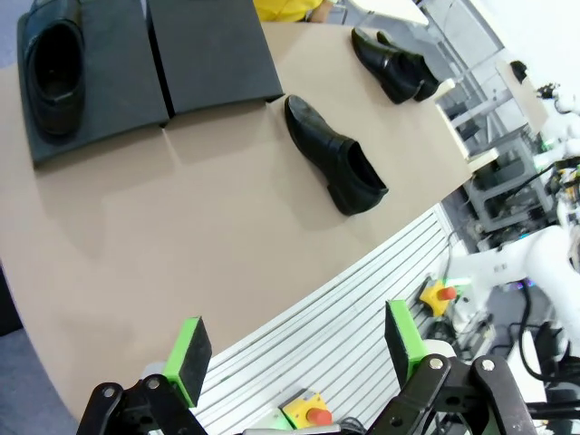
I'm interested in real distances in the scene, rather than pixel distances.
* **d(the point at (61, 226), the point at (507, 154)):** 114 in.
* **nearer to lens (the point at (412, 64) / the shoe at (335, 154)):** The shoe at (335, 154).
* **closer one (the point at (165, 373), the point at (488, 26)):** The point at (165, 373).
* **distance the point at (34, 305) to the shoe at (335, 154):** 21 in.
